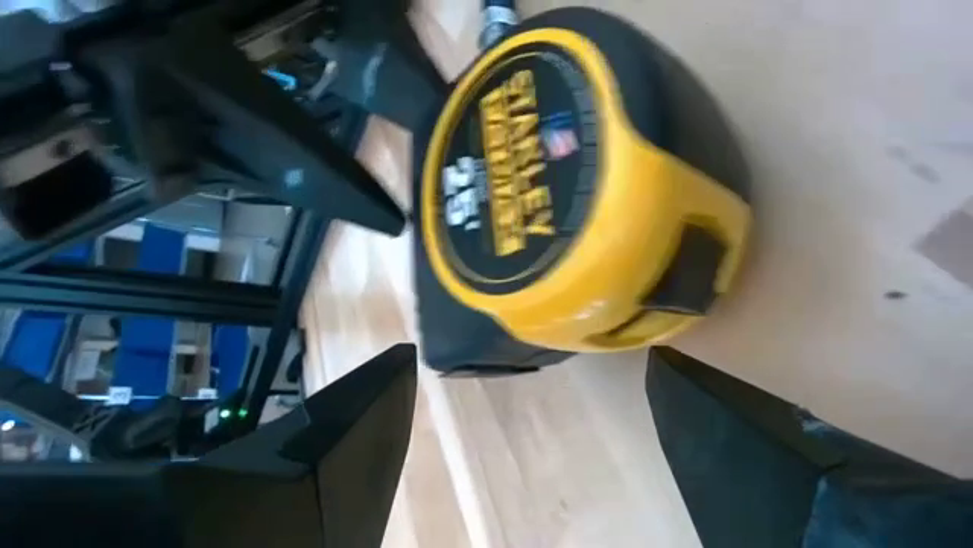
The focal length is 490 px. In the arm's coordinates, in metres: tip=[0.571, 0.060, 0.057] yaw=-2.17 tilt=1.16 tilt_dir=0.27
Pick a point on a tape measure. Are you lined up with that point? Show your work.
Tape measure: at (578, 198)
Going straight down, the gripper lands at: (535, 360)
Offset right in the image ≈ 0.023 m
Offset up in the image ≈ 0.028 m
Image right, in the arm's axes = (cos(yaw), sin(yaw)) = (cos(-2.17), sin(-2.17)) = (-0.564, -0.826)
Image up, in the arm's axes = (-sin(yaw), cos(yaw)) = (0.826, -0.564)
Move = offset right × image right + offset up × image up = 0.023 × (-0.564, -0.826) + 0.028 × (0.826, -0.564) = (0.010, -0.035) m
Target = tip + move = (0.571, 0.060) + (0.010, -0.035) = (0.581, 0.025) m
Length of the move = √(0.010² + (-0.035)²) = 0.036 m
Lined up (within 0.02 m)? 0.036 ≥ 0.02, so no
